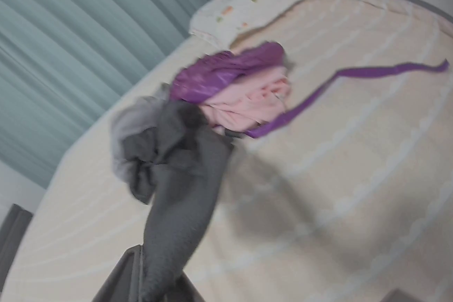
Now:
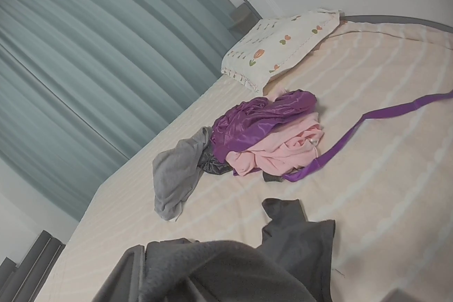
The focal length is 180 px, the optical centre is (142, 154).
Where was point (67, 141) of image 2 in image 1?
[31, 109]
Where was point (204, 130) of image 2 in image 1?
[164, 86]
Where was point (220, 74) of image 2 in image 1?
[188, 35]
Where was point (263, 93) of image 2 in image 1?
[228, 49]
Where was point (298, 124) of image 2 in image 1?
[263, 77]
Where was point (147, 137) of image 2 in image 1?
[112, 101]
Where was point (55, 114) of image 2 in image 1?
[16, 80]
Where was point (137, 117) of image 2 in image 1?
[102, 80]
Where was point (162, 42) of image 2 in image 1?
[129, 1]
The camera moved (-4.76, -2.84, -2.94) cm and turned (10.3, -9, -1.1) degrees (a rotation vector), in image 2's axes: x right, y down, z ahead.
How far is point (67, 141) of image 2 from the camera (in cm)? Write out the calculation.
Match in image 1: (31, 109)
Lens distortion: too large to triangulate
Depth by eye ≈ 200.4 cm
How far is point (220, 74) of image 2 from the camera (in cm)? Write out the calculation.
Match in image 1: (188, 35)
Lens distortion: too large to triangulate
Depth by eye ≈ 136.8 cm
